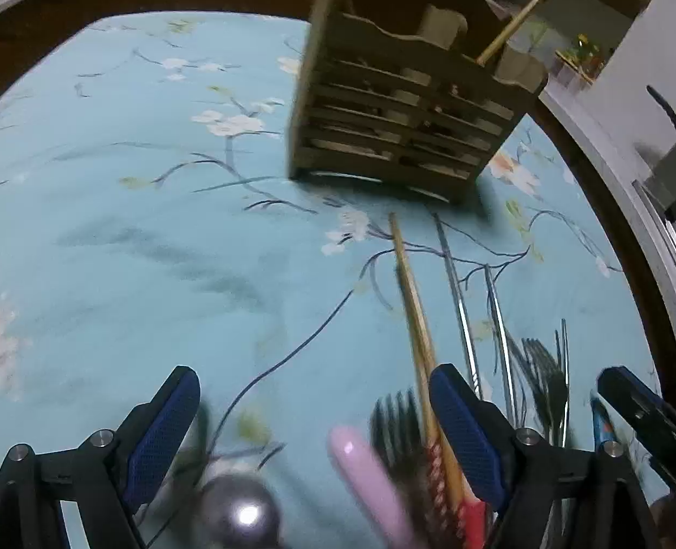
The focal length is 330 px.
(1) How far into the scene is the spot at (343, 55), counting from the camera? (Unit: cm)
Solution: roughly 14.3 centimeters
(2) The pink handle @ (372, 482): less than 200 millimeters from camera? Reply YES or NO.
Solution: YES
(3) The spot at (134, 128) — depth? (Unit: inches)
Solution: roughly 7.9 inches
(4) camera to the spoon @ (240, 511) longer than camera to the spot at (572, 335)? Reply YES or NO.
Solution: NO
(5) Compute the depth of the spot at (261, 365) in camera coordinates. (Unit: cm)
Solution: roughly 14.6 centimeters
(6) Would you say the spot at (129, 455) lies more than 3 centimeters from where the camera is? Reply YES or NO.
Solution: YES
